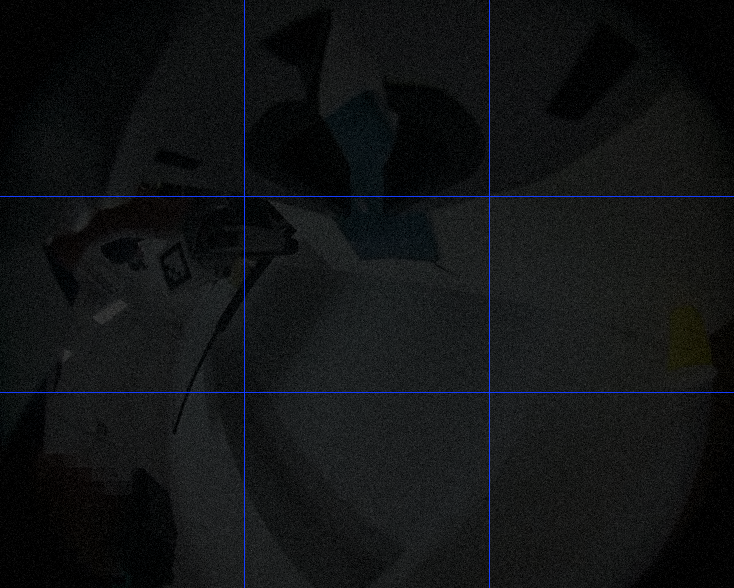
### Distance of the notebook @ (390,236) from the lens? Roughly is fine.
Somewhere near 25 centimetres.

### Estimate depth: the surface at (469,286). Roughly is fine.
26 centimetres from the camera.

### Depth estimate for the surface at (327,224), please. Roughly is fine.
32 centimetres, roughly.

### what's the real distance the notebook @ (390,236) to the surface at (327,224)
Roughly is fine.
approx 14 centimetres

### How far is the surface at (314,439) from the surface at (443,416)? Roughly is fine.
Around 39 centimetres.

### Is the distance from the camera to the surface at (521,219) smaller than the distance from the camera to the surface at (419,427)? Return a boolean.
true

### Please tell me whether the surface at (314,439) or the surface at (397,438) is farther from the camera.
It would be the surface at (314,439).

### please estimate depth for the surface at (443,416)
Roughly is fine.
The camera is 32 centimetres from the surface at (443,416).

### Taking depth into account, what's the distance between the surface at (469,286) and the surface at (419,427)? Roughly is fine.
Just about 33 centimetres.

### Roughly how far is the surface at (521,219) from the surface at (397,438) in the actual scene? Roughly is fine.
About 47 centimetres.

